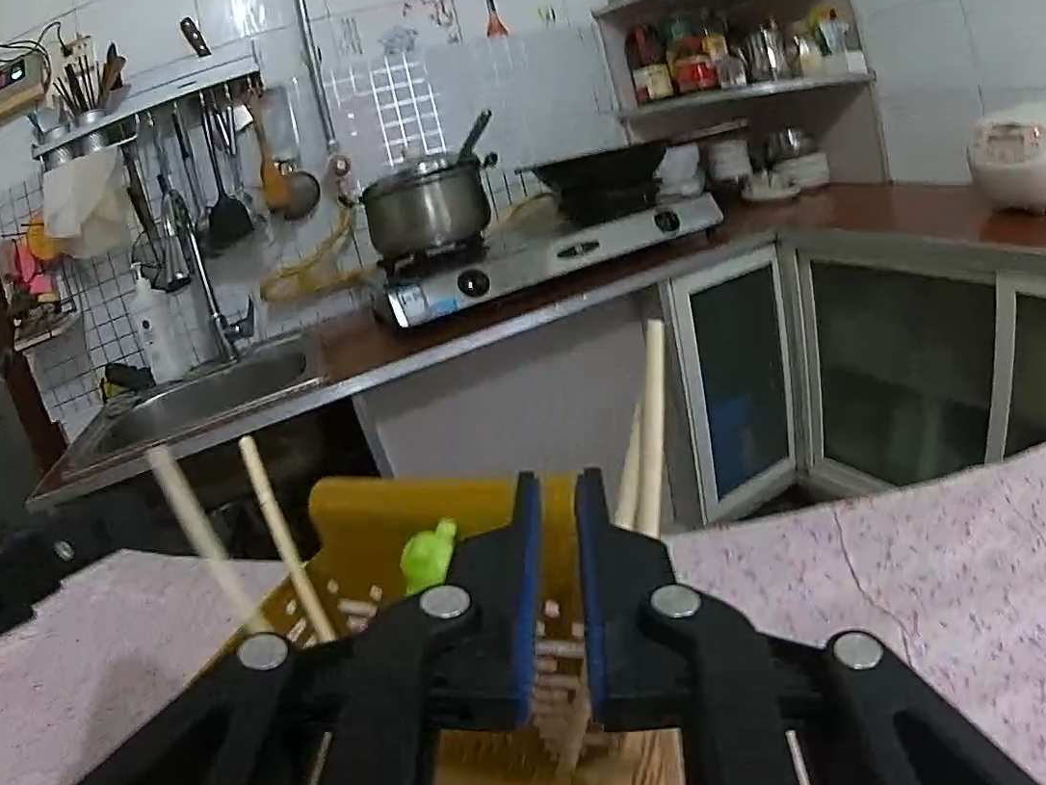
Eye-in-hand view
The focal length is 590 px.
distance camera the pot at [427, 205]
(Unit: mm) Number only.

1065

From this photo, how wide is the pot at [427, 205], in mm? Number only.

236

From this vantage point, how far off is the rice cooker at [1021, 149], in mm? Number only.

808

